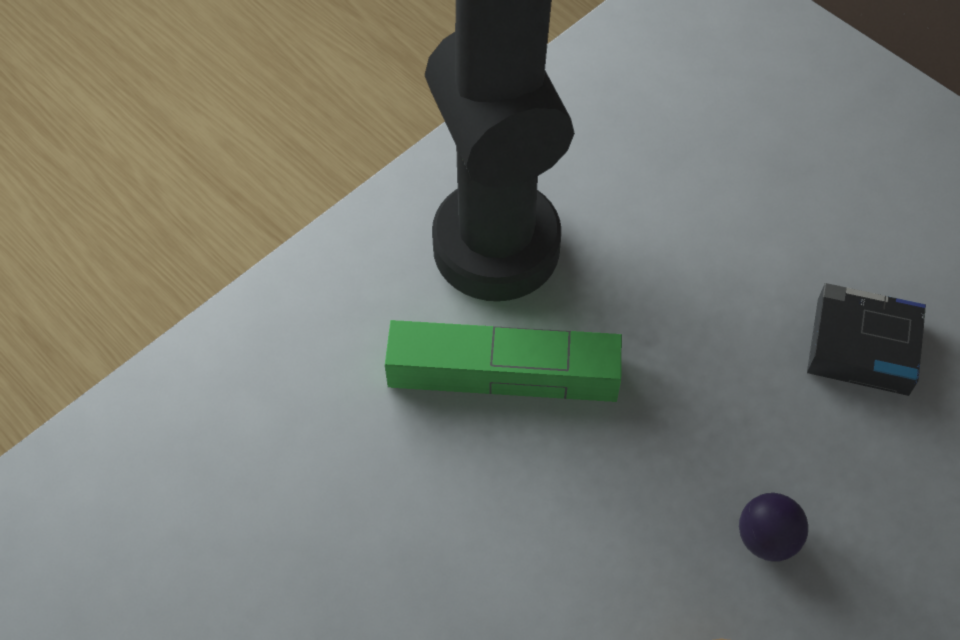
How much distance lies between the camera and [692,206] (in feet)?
3.636

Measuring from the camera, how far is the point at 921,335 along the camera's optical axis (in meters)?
1.007

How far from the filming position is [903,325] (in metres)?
1.012

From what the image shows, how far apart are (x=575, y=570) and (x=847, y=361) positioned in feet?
0.904

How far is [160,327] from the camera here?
5.777 ft

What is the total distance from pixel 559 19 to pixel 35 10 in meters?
0.868

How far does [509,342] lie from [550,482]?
0.115 meters

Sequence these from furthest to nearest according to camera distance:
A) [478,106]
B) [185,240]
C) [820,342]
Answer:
[185,240] → [820,342] → [478,106]

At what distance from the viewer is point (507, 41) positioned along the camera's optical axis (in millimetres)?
822

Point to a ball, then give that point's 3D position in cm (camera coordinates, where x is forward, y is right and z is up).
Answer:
(773, 527), at (90.2, 21.1, -14.9)

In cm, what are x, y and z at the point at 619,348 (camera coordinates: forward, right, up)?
(99.0, 11.0, -2.3)

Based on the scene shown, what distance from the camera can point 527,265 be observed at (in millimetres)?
1035

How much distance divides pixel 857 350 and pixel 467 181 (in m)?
0.339

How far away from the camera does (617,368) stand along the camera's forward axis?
980mm

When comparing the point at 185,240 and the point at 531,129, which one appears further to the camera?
the point at 185,240

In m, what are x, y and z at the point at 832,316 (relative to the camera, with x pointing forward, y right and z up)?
(1.017, 0.286, 0.003)

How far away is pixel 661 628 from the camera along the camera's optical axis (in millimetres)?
913

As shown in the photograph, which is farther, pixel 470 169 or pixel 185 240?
pixel 185 240
